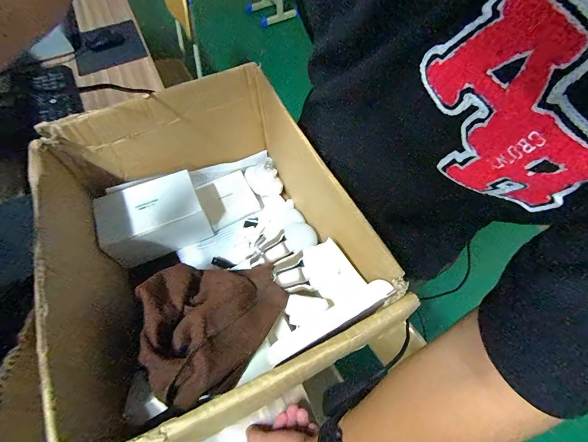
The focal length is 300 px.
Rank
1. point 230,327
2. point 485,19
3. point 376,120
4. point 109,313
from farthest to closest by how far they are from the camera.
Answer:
point 109,313
point 230,327
point 376,120
point 485,19

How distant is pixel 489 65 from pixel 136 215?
1.503 ft

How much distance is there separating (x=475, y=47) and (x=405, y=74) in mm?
185

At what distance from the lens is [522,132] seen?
131 mm

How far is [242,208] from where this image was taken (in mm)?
555

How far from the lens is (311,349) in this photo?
258 mm

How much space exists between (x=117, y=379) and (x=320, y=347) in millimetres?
324

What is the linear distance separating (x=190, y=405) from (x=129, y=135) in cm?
36.8

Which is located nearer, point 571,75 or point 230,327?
point 571,75

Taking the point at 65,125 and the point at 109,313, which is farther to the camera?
the point at 109,313

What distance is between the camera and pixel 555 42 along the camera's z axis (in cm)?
11.1

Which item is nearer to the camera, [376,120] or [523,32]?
[523,32]

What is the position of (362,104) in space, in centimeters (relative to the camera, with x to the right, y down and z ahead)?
(7.5, -12.6, 32.6)

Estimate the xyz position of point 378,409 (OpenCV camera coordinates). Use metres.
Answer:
(0.071, 0.159, 0.254)

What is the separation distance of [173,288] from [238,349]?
12.1cm

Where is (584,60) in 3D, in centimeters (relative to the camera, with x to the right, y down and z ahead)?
(10.5, -5.8, 10.9)

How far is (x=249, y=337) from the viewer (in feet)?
1.17

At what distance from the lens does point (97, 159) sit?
1.483ft

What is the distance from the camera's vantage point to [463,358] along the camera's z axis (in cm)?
21.0

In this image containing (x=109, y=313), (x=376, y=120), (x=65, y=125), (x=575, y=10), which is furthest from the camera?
(x=109, y=313)

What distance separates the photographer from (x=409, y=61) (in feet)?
0.97

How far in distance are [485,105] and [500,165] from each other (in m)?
0.03

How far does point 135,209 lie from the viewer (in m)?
0.46
